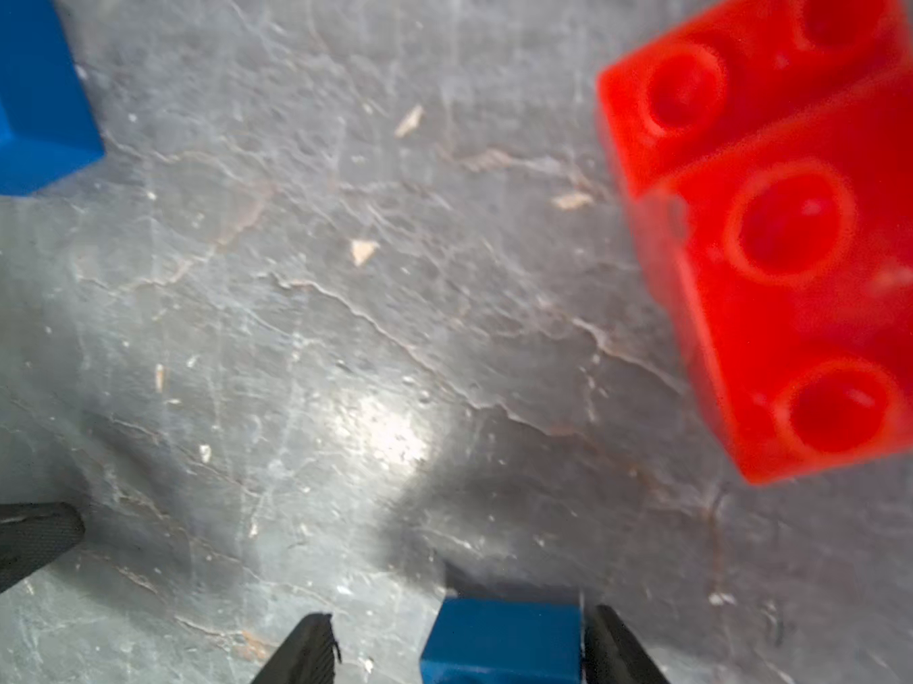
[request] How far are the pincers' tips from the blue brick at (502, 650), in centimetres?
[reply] 1.0 cm.
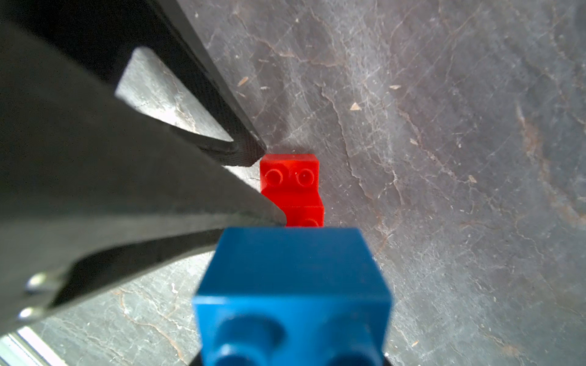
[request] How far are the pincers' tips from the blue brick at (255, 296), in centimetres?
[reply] 6.5 cm.
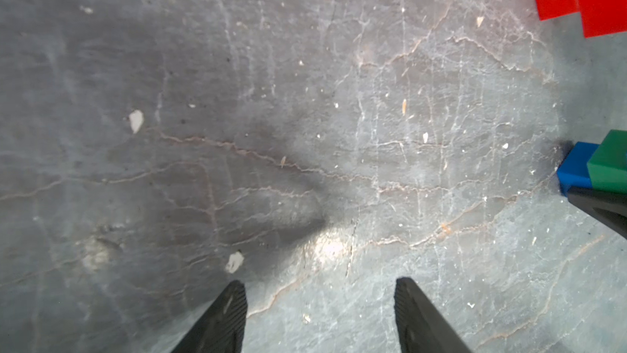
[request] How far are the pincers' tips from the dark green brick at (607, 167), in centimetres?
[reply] 21.4 cm.
